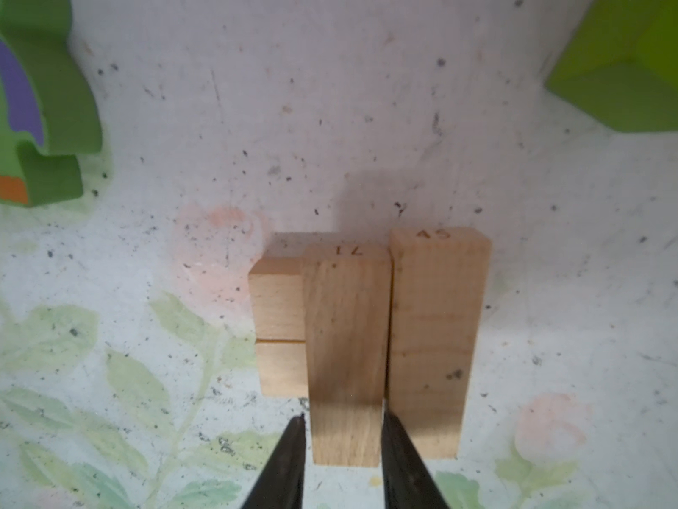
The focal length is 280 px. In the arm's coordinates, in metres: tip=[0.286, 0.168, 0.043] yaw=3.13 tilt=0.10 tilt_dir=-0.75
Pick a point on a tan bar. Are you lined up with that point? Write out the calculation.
Tan bar: at (347, 344)
Going straight down, the gripper lands at: (340, 430)
Gap right in the image ≈ 0.002 m
Gap up in the image ≈ 0.032 m
Image right, in the arm's axes = (cos(yaw), sin(yaw)) = (cos(3.13), sin(3.13)) = (-1.000, 0.012)
Image up, in the arm's axes = (-sin(yaw), cos(yaw)) = (-0.012, -1.000)
Move = gap right × image right + gap up × image up = 0.002 × (-1.000, 0.012) + 0.032 × (-0.012, -1.000) = (-0.002, -0.032) m
New position = tip + move = (0.286, 0.168) + (-0.002, -0.032) = (0.284, 0.136) m
Distance to move = √((-0.002)² + (-0.032)²) = 0.032 m
Lined up (within 0.02 m)? 0.032 ≥ 0.02, so no
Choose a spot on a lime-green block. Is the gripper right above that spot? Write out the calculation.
Lime-green block: at (657, 66)
Going straight down, the gripper lands at: (340, 430)
Gap right in the image ≈ 0.064 m
Gap up in the image ≈ 0.096 m
Image right, in the arm's axes = (cos(yaw), sin(yaw)) = (cos(3.13), sin(3.13)) = (-1.000, 0.012)
Image up, in the arm's axes = (-sin(yaw), cos(yaw)) = (-0.012, -1.000)
Move = gap right × image right + gap up × image up = 0.064 × (-1.000, 0.012) + 0.096 × (-0.012, -1.000) = (-0.065, -0.095) m
New position = tip + move = (0.286, 0.168) + (-0.065, -0.095) = (0.221, 0.073) m
Distance to move = √((-0.065)² + (-0.095)²) = 0.115 m
Lined up (within 0.02 m)? 0.115 ≥ 0.02, so no
